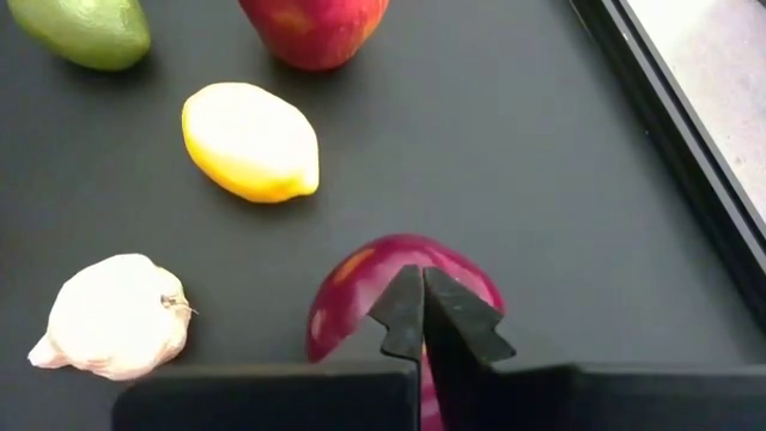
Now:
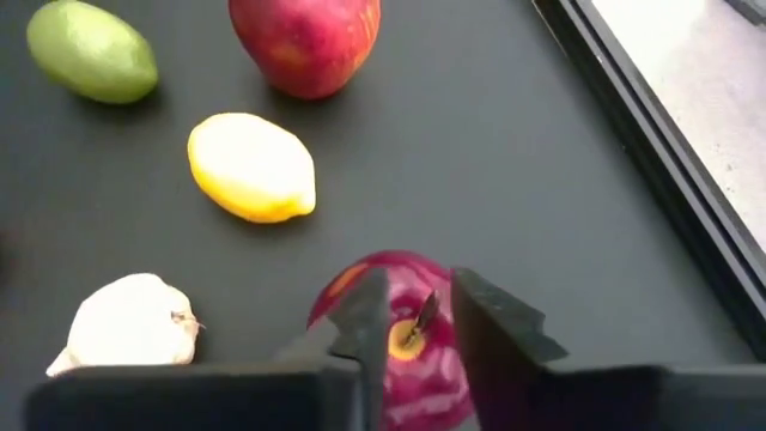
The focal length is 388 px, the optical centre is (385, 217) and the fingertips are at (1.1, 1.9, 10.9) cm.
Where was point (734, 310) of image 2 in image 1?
[757, 306]
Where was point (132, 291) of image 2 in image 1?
[119, 272]
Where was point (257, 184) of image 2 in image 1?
[257, 161]
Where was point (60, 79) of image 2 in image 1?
[42, 40]
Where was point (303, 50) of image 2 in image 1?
[308, 15]
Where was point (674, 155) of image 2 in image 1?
[701, 141]
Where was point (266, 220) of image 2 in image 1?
[266, 200]
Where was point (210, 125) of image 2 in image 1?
[206, 95]
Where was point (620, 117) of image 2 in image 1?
[644, 101]
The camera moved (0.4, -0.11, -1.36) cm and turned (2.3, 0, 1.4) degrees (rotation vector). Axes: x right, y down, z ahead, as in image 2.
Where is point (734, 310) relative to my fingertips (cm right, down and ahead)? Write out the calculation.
Match in image 1: (757, 306)
Lens distortion: small
With the camera's turn undone = (757, 306) rotated by (-2.3, 0, -1.4) degrees = (763, 313)
Shift in x = 763 − 734 = 29 px
Pixels from centre = 763 − 385 = 378 px
Depth = (focal length × move right − pixels from centre × move ahead) ÷ shift = (388 × 0.4 − 378 × (-1.36)) ÷ 29 = (155.2 − (-514.08)) ÷ 29 = 669.28 ÷ 29 = 23.1 cm
Right of the camera ≈ 21.0 cm
Down from the camera ≈ 5.6 cm
From the fingertips = (right, down, depth) − fingertips = (21.0, 5.6, 23.1) − (1.1, 1.9, 10.9) = (19.9, 3.7, 12.2) cm
Would closing now pinch that exact spot? no
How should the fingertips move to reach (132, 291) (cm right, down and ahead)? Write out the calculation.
Match in image 1: (119, 272)
Lens distortion: small
With the camera's turn undone = (119, 272) rotated by (-2.3, 0, -1.4) degrees = (119, 295)
Shift in x = 119 − 132 = -13 px
Pixels from centre = 119 − 385 = -266 px
Depth = (focal length × move right − pixels from centre × move ahead) ÷ shift = (388 × 0.4 − (-266) × (-1.36)) ÷ (-13) = (155.2 − 361.76) ÷ (-13) = -206.56 ÷ (-13) = 15.9 cm
Right of the camera = (x − centre x) × depth ÷ focal length = (132 − 385) × 15.9 ÷ 388 = -10.4 cm
Down from the camera = (y − centre y) × depth ÷ focal length = (291 − 217) × 15.9 ÷ 388 = 3.0 cm
From the fingertips = (right, down, depth) − fingertips = (-10.4, 3.0, 15.9) − (1.1, 1.9, 10.9) = (-11.5, 1.1, 5.0) cm
Would closing now pinch that exact spot? no
